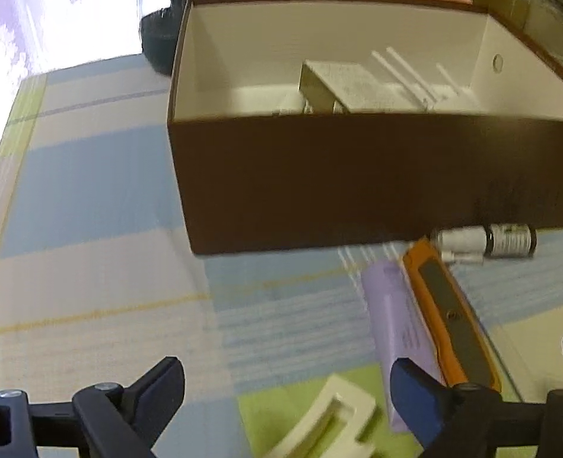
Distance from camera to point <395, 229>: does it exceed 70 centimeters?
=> No.
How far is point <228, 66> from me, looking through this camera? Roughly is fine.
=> 47 centimeters.
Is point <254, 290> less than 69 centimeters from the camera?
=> Yes.
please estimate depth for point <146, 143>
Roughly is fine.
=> 42 centimeters.
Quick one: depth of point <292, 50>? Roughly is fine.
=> 46 centimeters.
